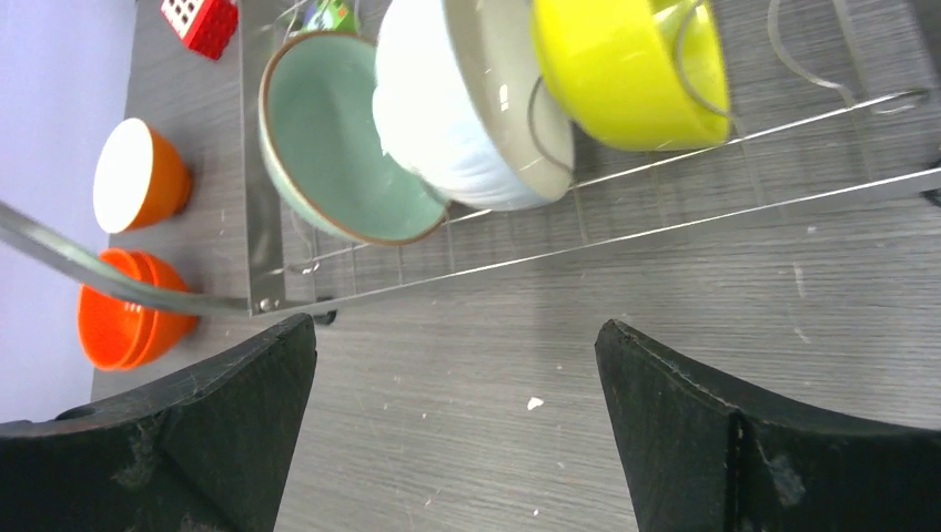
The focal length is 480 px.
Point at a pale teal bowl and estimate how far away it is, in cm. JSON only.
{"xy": [341, 182], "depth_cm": 27.2}
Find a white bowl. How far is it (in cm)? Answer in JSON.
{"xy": [455, 55], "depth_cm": 16.8}
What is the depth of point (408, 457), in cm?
33.1
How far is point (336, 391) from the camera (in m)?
0.373
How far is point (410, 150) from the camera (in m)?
0.202
